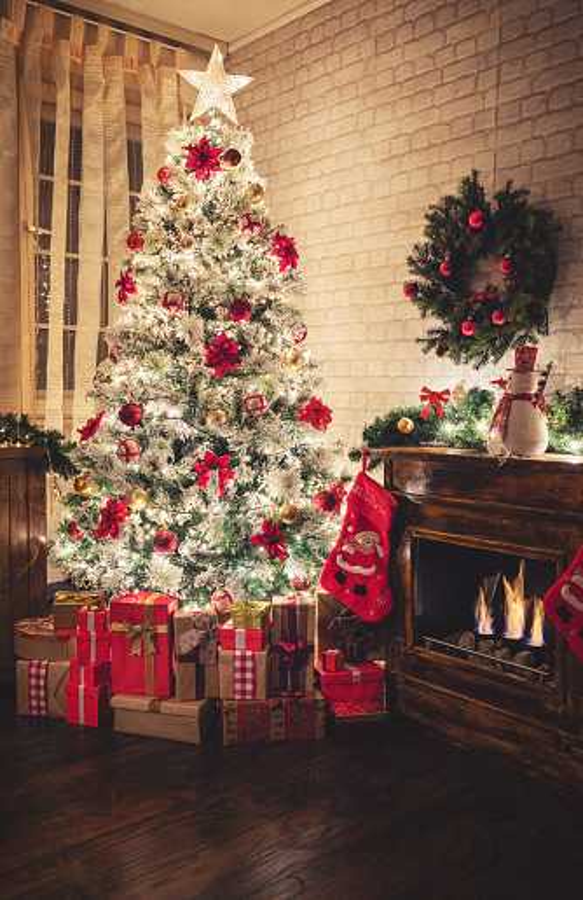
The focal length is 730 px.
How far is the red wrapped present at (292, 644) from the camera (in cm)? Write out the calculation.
Edges: (292, 594), (290, 694)
True size ≈ 38.2 cm
Size in pixels = √((292 − 290)² + (694 − 594)²) = 100 px
Depth = focal length × true size / size in pixels = 730 × 38.2 / 100 = 278.9 cm
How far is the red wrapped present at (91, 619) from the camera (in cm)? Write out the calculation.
Edges: (78, 618), (108, 618)
True size ≈ 12.0 cm
Size in pixels = 108 − 78 = 30 px
Depth = focal length × true size / size in pixels = 730 × 12.0 / 30 = 292.0 cm
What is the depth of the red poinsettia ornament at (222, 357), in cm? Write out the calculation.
Edges: (222, 332), (222, 377)
True size ≈ 18.5 cm
Size in pixels = 377 − 332 = 45 px
Depth = focal length × true size / size in pixels = 730 × 18.5 / 45 = 300.1 cm
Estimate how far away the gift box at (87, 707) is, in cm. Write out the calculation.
Edges: (85, 685), (85, 726)
True size ≈ 16.1 cm
Size in pixels = 726 − 685 = 41 px
Depth = focal length × true size / size in pixels = 730 × 16.1 / 41 = 286.7 cm
